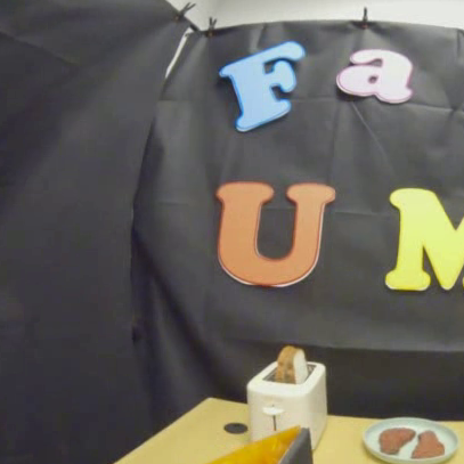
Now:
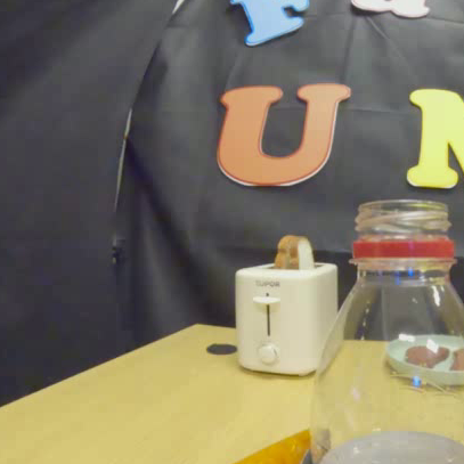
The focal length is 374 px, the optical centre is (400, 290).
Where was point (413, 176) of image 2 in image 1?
[390, 279]
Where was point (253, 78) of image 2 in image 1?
[246, 170]
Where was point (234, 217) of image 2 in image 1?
[236, 312]
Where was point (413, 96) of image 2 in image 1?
[392, 196]
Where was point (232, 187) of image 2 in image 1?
[233, 284]
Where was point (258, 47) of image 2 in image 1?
[248, 134]
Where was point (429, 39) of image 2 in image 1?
[410, 129]
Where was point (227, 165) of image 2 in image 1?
[227, 264]
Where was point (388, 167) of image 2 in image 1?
[369, 270]
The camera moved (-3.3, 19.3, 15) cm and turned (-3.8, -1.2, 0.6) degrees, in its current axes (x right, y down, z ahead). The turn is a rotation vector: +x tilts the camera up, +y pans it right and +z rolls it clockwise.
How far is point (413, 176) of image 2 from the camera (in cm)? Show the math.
Match in image 1: (390, 279)
Lens distortion: too large to triangulate
Estimated depth: about 78.4 cm
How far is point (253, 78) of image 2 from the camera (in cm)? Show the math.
Match in image 1: (246, 170)
Lens distortion: too large to triangulate
Estimated depth: about 74.4 cm
